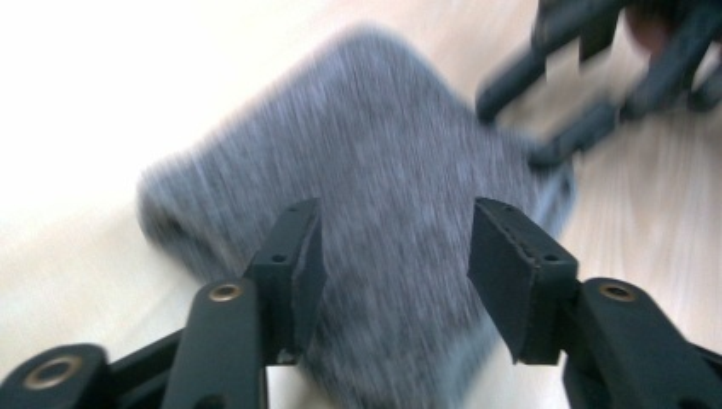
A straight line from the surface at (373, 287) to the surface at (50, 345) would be 10.4 centimeters long.
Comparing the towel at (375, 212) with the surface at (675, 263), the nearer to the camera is the towel at (375, 212).
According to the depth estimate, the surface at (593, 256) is 16.7 centimeters from the camera.
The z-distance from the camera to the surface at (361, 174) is 13.1 centimeters.
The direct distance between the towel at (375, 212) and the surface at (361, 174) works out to 1.6 centimeters.
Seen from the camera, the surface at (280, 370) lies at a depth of 11.8 centimeters.
